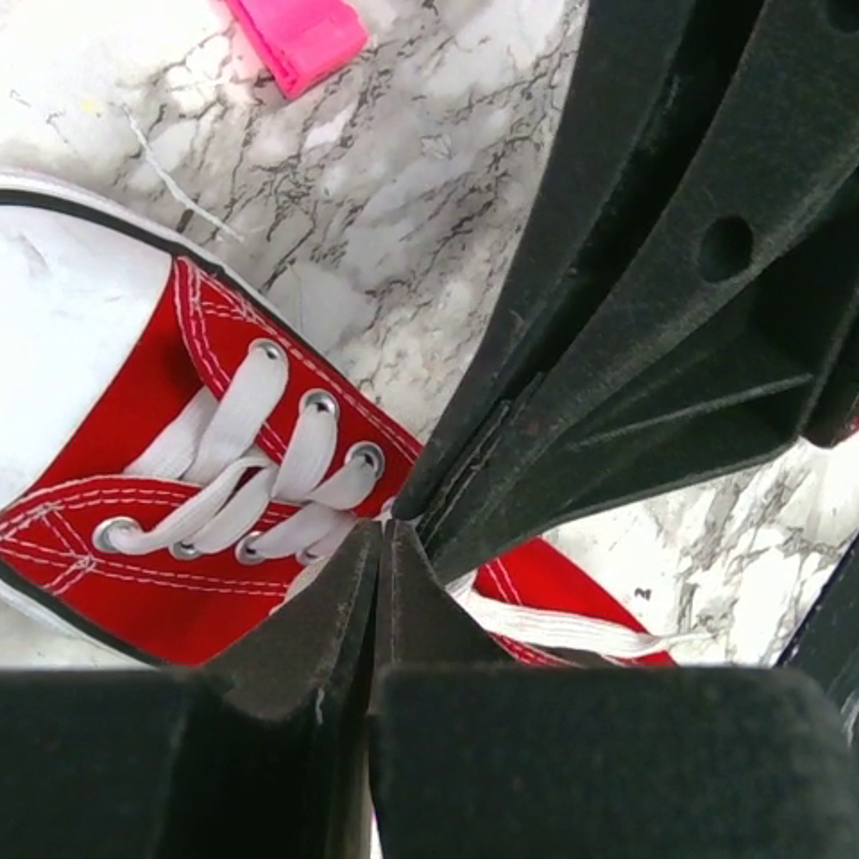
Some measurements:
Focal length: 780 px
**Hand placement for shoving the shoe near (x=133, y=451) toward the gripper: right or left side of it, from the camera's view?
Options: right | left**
left

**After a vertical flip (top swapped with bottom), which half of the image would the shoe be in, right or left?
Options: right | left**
left

